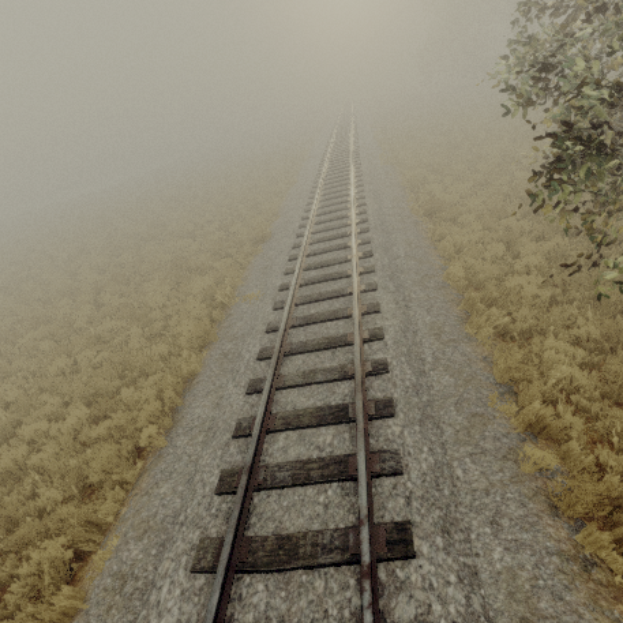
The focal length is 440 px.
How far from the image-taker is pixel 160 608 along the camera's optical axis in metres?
4.40

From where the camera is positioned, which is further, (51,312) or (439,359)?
(51,312)

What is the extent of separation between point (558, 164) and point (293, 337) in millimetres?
5296

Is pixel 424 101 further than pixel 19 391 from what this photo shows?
Yes

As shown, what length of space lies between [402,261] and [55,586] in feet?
32.0

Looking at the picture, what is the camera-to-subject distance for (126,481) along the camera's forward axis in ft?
23.0

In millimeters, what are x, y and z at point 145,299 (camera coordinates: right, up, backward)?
(-5681, 377, -14808)

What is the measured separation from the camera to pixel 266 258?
1460 centimetres

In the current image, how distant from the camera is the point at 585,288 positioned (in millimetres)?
8705

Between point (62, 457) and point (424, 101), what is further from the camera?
point (424, 101)

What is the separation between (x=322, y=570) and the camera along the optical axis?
4.35m

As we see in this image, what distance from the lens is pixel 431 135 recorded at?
2804cm

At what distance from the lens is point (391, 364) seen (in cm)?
733

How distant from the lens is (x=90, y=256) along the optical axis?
860 inches

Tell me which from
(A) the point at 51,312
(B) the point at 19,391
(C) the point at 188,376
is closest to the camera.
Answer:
(C) the point at 188,376

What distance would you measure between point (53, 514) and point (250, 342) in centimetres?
468

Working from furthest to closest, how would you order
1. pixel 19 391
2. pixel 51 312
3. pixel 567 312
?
pixel 51 312 → pixel 19 391 → pixel 567 312

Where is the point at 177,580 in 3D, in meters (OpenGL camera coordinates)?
(-1.51, -3.03, -4.63)

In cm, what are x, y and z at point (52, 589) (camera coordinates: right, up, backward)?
(-344, -369, -540)

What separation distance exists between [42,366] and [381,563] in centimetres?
1122

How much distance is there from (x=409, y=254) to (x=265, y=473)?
786cm
